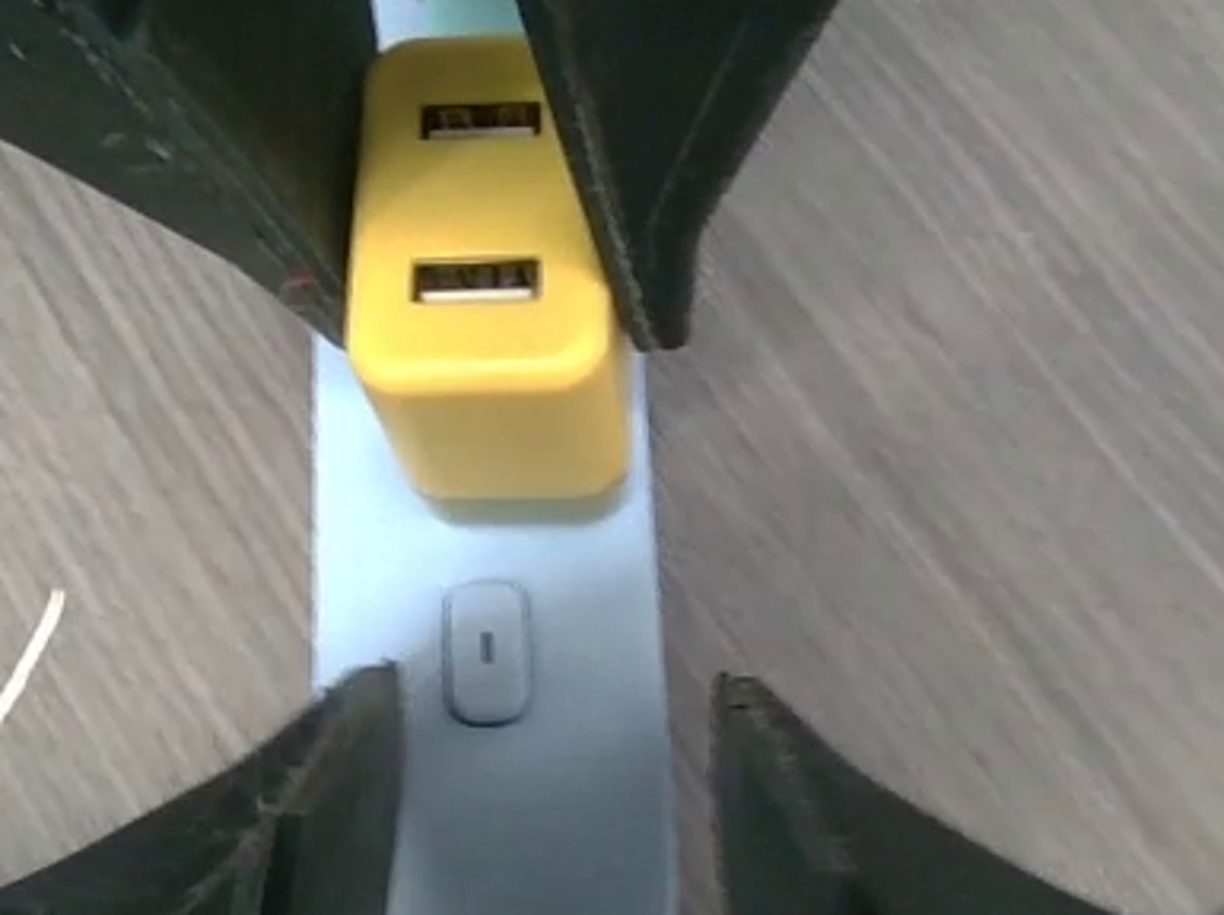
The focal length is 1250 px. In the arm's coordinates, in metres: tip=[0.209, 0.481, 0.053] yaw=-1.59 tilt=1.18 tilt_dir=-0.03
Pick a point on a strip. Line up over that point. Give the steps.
Strip: pixel (507, 833)
Spot straight below the gripper: (549, 726)
Gap right in the image ≈ -0.005 m
Gap up in the image ≈ -0.013 m
Image right, in the arm's axes = (cos(yaw), sin(yaw)) = (cos(-1.59), sin(-1.59)) = (-0.019, -1.000)
Image up, in the arm's axes = (-sin(yaw), cos(yaw)) = (1.000, -0.019)
Move = gap right × image right + gap up × image up = -0.005 × (-0.019, -1.000) + (-0.013) × (1.000, -0.019) = (-0.013, 0.005) m
Goal = tip + move = (0.209, 0.481) + (-0.013, 0.005) = (0.196, 0.486) m
Distance to move = √((-0.013)² + 0.005²) = 0.014 m
Lined up to begin with (within 0.02 m)? 0.014 < 0.02, so yes
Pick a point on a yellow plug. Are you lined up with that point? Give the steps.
Yellow plug: pixel (481, 309)
Spot straight below the gripper: (549, 726)
Gap right in the image ≈ -0.008 m
Gap up in the image ≈ 0.030 m
Image right, in the arm's axes = (cos(yaw), sin(yaw)) = (cos(-1.59), sin(-1.59)) = (-0.019, -1.000)
Image up, in the arm's axes = (-sin(yaw), cos(yaw)) = (1.000, -0.019)
Move = gap right × image right + gap up × image up = -0.008 × (-0.019, -1.000) + 0.030 × (1.000, -0.019) = (0.030, 0.007) m
Goal = tip + move = (0.209, 0.481) + (0.030, 0.007) = (0.239, 0.488) m
Distance to move = √(0.030² + 0.007²) = 0.031 m
Lined up (within 0.02 m)? 0.031 ≥ 0.02, so no
